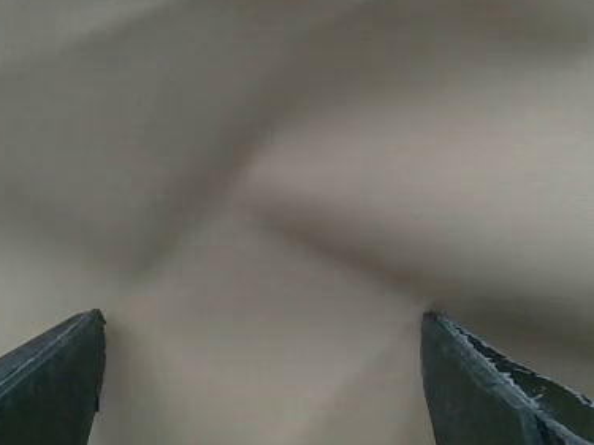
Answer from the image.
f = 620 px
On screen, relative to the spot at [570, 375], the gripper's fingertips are higher.
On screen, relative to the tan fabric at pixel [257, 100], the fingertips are lower.
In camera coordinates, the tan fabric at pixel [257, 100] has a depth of 6 inches.
